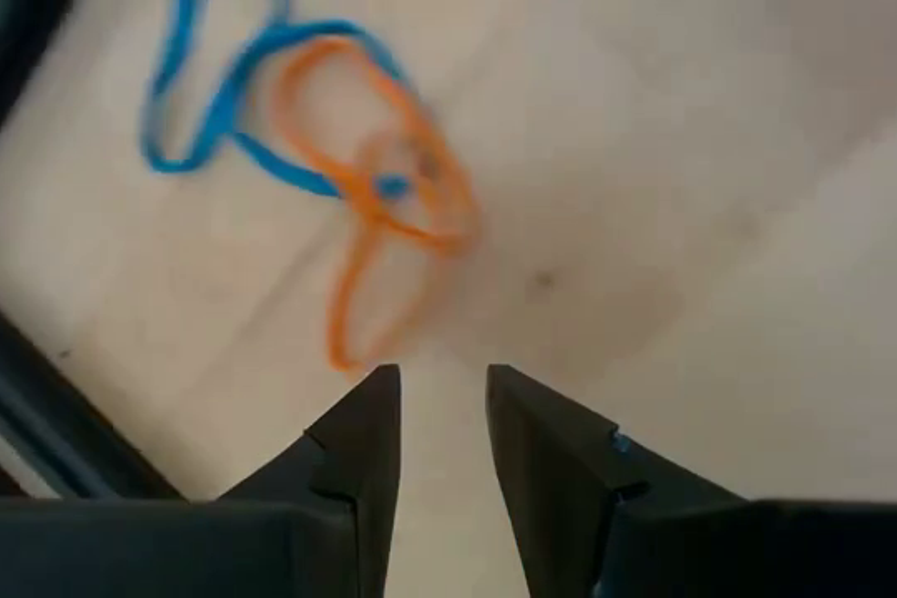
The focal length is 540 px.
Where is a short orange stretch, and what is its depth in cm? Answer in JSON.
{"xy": [437, 180], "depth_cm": 15.3}
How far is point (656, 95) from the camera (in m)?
0.140
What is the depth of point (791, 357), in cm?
14.3
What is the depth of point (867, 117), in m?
0.131
